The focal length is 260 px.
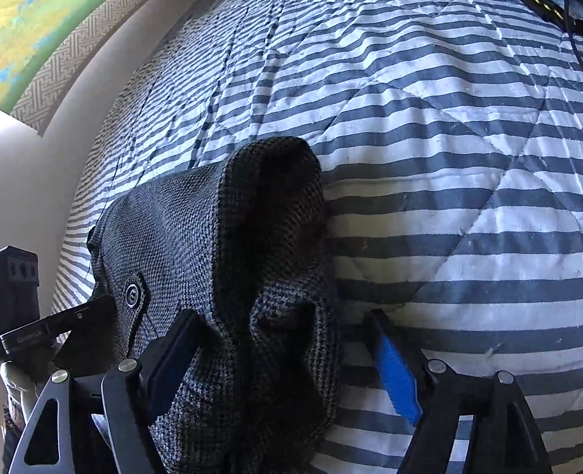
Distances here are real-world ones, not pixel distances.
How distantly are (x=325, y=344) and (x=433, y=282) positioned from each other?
5.8 centimetres

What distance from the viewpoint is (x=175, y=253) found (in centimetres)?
13.7

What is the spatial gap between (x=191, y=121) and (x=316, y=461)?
343 mm

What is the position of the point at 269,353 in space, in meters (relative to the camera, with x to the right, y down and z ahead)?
(-0.009, 0.049, 0.103)

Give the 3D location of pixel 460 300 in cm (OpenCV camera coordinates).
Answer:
(7.8, 2.9, 10.0)

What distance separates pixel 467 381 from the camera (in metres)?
0.060

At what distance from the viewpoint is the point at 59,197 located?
1.919 ft

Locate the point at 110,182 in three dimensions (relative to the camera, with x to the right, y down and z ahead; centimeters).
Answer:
(-34.2, -10.7, 40.1)

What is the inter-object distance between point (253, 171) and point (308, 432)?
5.22 inches

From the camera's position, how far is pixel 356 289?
0.128 meters

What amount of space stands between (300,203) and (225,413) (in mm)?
108

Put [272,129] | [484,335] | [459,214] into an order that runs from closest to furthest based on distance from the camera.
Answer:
[484,335]
[459,214]
[272,129]

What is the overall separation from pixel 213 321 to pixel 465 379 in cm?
10.0

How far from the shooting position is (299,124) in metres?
0.181

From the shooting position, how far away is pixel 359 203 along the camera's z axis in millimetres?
140

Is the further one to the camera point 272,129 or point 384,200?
point 272,129

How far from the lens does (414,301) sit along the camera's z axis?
11.1 cm

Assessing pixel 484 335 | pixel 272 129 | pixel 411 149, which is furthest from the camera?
pixel 272 129

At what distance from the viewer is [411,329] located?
10.8cm

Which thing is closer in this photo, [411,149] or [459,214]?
[459,214]

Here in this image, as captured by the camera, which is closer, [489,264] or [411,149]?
[489,264]

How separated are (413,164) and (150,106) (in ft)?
1.606

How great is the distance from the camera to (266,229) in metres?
0.121
